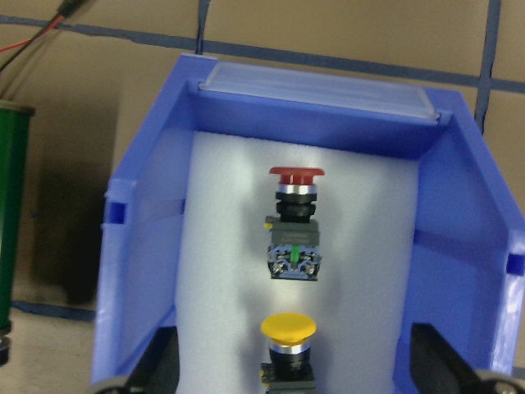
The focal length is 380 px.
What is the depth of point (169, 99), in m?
0.23
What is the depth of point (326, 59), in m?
0.32
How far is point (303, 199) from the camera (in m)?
0.26
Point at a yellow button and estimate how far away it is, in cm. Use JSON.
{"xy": [287, 328], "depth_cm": 26.6}
